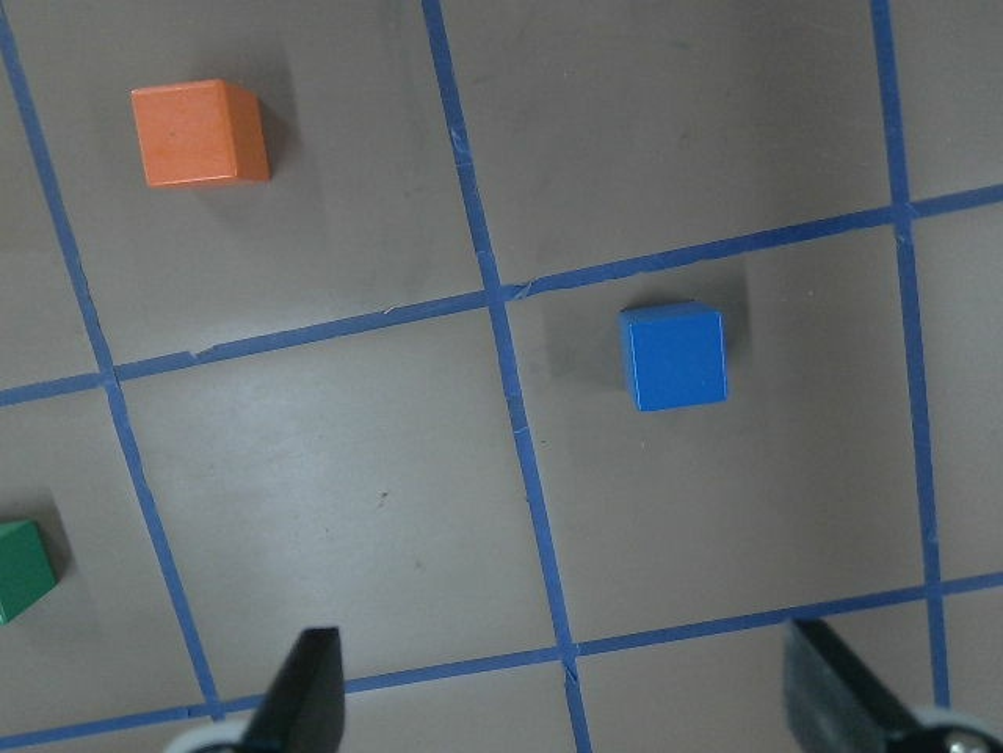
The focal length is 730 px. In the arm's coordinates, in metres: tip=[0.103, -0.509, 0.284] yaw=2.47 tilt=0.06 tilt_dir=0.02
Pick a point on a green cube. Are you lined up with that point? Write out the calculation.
Green cube: pixel (25, 571)
Where the gripper would land: (545, 402)
Error right in the picture ≈ -0.331 m
Error up in the picture ≈ -0.101 m
Picture right, in the arm's axes = (cos(yaw), sin(yaw)) = (cos(2.47), sin(2.47)) = (-0.783, 0.622)
Picture up, in the arm's axes = (-sin(yaw), cos(yaw)) = (-0.622, -0.783)
Move = error right · picture right + error up · picture up = -0.331 · (-0.783, 0.622) + (-0.101) · (-0.622, -0.783) = (0.322, -0.127) m
Goal = tip + move = (0.103, -0.509) + (0.322, -0.127) = (0.425, -0.636) m
Distance to move = √(0.322² + (-0.127)²) = 0.346 m
Lined up (within 0.02 m)? 0.346 ≥ 0.02, so no
